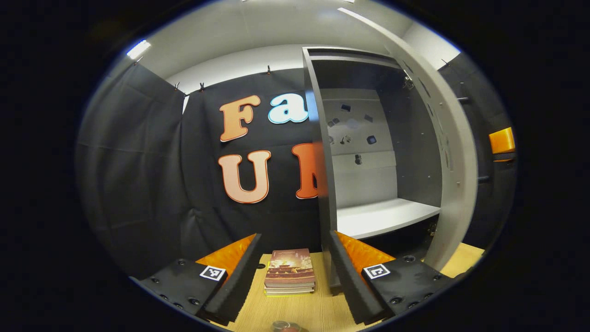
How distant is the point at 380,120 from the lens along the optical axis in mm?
566

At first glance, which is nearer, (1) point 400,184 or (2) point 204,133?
(1) point 400,184

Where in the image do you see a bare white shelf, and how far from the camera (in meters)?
[385, 217], 0.338 meters

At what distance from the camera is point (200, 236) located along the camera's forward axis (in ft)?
2.174

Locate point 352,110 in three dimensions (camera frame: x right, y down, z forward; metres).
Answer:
(0.263, -0.287, 0.585)

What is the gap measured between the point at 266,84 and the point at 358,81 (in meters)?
0.611

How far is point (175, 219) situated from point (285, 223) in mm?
626

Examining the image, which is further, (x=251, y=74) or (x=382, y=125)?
(x=251, y=74)

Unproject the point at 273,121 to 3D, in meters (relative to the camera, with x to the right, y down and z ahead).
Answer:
(-0.117, -0.284, 0.770)

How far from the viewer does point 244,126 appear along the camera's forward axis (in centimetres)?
78.0

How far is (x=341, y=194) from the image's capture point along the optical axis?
551mm

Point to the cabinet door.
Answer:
(454,157)

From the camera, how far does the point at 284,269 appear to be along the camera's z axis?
416 millimetres

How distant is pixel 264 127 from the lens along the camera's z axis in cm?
76.9

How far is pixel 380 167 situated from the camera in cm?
54.3

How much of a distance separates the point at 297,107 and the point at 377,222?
0.743 meters

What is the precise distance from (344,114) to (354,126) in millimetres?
77

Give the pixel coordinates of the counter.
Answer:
[299, 310]

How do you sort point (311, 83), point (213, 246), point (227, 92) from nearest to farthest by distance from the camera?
point (311, 83) < point (213, 246) < point (227, 92)

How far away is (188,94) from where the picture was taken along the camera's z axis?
815 mm
